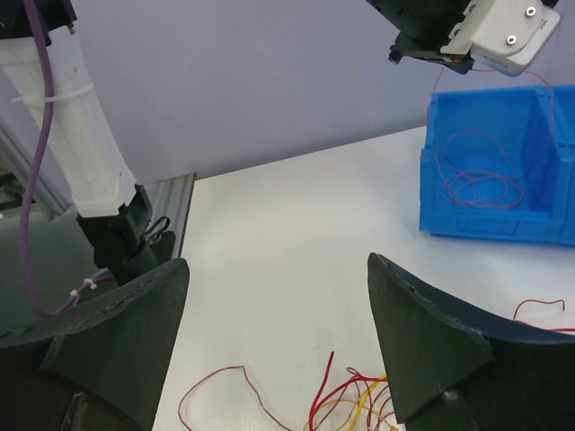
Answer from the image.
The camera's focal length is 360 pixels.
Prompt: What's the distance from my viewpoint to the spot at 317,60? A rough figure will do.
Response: around 0.64 meters

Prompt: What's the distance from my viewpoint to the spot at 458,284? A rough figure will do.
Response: around 0.41 meters

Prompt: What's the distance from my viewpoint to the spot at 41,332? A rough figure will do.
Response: around 0.07 meters

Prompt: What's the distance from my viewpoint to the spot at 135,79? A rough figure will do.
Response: around 0.62 meters

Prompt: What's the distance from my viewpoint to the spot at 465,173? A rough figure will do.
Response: around 0.56 meters

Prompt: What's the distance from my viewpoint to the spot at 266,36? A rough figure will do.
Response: around 0.60 meters

